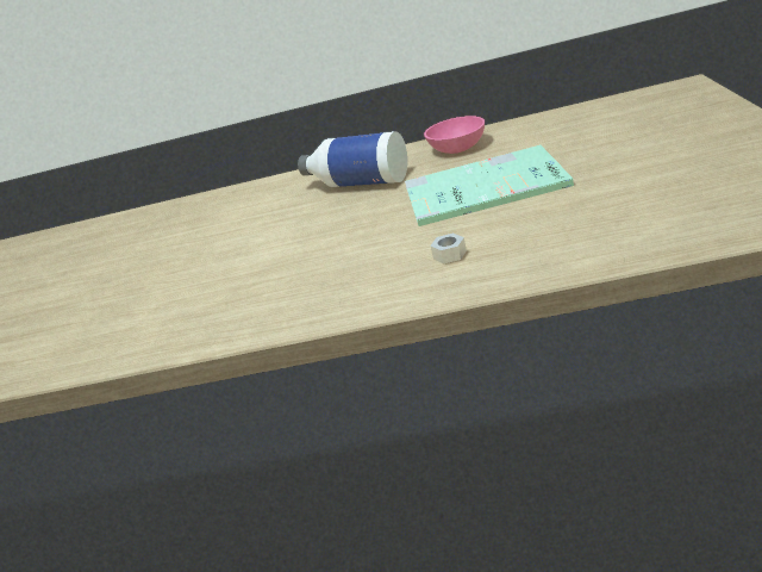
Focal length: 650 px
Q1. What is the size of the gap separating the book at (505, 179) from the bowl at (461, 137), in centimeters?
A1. 5.6 centimeters.

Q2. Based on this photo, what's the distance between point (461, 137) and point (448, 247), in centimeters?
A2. 29.5 centimeters.

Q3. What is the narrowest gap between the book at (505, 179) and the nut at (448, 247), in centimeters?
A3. 7.3 centimeters.

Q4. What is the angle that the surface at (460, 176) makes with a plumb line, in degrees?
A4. 90 degrees.

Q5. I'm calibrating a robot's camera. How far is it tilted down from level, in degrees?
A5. 30 degrees.

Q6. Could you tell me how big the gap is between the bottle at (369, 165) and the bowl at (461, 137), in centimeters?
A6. 4.0 centimeters.

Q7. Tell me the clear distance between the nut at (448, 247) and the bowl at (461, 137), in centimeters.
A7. 26.2 centimeters.

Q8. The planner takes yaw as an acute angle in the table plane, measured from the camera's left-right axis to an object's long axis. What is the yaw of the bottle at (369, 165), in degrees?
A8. 23 degrees.

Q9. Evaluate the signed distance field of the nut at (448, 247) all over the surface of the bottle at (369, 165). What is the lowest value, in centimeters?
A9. 20.6 centimeters.

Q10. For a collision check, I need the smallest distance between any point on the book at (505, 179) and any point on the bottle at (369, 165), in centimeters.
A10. 1.5 centimeters.

